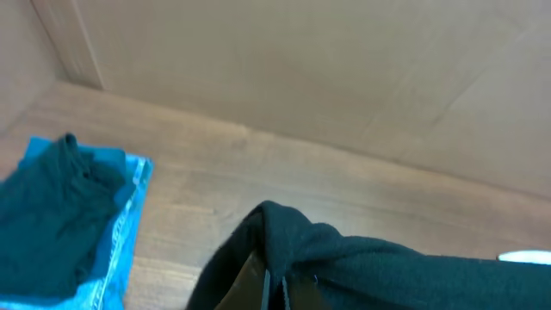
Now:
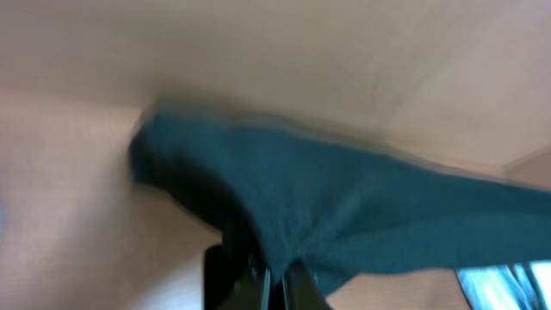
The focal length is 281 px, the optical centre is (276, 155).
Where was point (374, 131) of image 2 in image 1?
[420, 150]
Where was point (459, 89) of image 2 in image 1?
[492, 107]
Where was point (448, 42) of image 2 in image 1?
[465, 65]
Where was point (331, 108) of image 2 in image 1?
[376, 125]
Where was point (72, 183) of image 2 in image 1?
[189, 162]
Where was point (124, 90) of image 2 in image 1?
[227, 108]
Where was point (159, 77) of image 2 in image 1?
[250, 97]
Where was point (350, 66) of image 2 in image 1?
[386, 88]
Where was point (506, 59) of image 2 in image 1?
[530, 78]
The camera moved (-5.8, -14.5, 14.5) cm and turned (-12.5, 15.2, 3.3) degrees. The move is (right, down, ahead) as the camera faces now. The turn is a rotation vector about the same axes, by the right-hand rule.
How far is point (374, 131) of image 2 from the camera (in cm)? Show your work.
Match in image 1: (420, 150)
Lens distortion: small
With the camera's turn undone = (420, 150) rotated by (12.5, -15.2, -3.3) degrees = (336, 85)
Parallax in y = 85 - 131 = -46 px
Pixels from centre = 85 - 155 = -70 px
Depth = (focal length × move down - pixels from centre × move ahead) / parallax = (281 × (-14.5) - (-70) × 14.5) / (-46) = (-4074.5 - (-1015)) / (-46) = -3059.5 / (-46) = 66.5 cm
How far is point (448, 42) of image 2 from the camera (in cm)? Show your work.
Match in image 1: (465, 65)
Lens distortion: small
With the camera's turn undone = (465, 65) rotated by (12.5, -15.2, -3.3) degrees = (377, 0)
Parallax in x = 377 - 448 = -71 px
Pixels from centre = 377 - 276 = 101 px
Depth = (focal length × move right - pixels from centre × move ahead) / parallax = (281 × (-5.8) - 101 × 14.5) / (-71) = (-1629.8 - 1464.5) / (-71) = -3094.3 / (-71) = 43.6 cm
